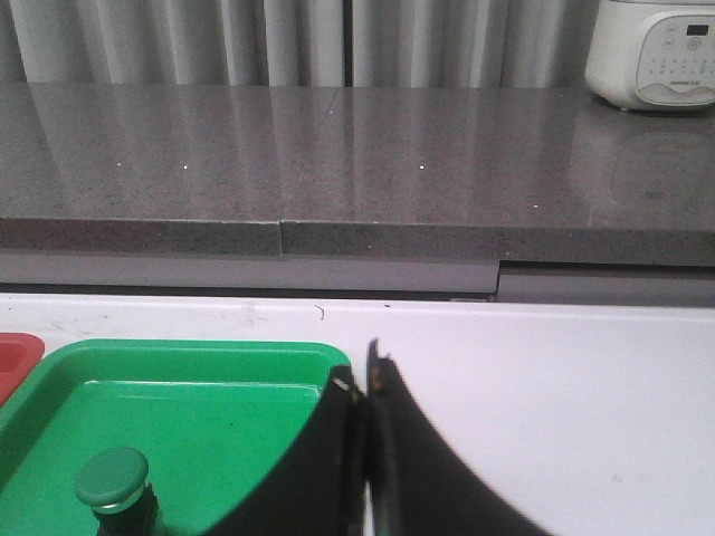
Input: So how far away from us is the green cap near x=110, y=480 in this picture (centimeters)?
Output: 29.9 centimeters
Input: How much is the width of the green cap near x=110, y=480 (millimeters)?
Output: 36 millimeters
